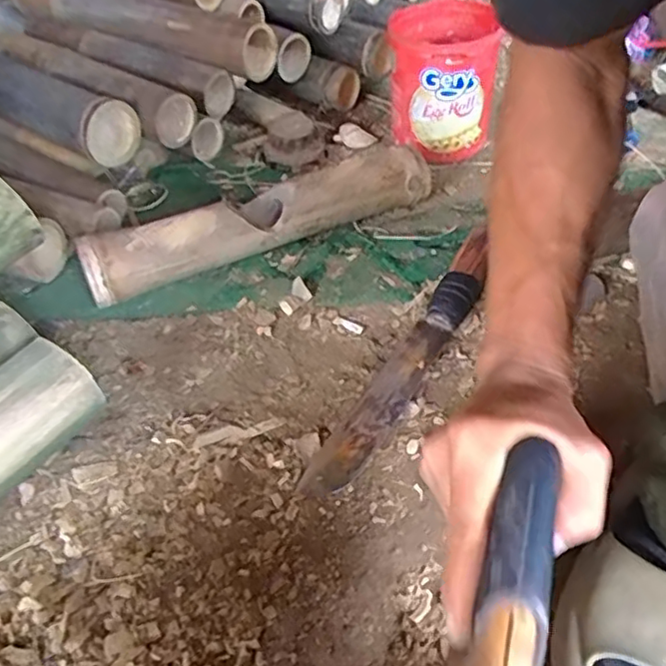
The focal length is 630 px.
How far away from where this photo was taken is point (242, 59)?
77.9 cm

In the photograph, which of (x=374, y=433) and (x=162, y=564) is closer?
(x=162, y=564)

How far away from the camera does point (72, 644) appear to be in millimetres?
409

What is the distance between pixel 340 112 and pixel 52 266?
49.5 centimetres

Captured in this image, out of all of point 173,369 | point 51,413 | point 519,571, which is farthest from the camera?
point 173,369

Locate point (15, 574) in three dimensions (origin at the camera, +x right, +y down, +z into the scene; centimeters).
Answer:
(-22.6, 17.2, 44.1)

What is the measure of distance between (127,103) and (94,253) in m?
0.24

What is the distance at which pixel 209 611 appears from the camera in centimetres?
42.7

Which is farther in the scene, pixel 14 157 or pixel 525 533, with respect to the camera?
pixel 14 157

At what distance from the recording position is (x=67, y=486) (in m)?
0.49

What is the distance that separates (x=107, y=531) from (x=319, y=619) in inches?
6.81

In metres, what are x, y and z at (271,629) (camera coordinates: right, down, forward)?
(-0.042, 0.202, 0.421)

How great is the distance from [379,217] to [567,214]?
1.330 ft

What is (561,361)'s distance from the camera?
335mm

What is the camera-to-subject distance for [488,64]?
769mm

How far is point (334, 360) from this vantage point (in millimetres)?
601

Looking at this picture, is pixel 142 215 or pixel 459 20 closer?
pixel 142 215

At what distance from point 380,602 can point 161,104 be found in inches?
23.68

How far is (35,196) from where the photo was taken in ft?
2.25

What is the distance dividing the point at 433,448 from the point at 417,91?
0.60 metres

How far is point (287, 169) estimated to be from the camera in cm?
83.9

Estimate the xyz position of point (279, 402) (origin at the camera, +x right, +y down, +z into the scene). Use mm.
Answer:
(-48, 63, 555)

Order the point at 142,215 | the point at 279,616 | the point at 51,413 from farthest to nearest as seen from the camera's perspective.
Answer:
the point at 142,215 > the point at 51,413 > the point at 279,616
